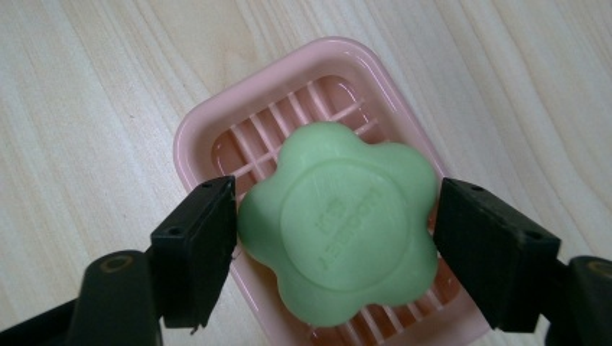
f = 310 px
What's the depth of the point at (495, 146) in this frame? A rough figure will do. 15 centimeters
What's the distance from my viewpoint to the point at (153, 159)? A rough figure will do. 15 centimeters
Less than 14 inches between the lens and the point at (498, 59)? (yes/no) yes
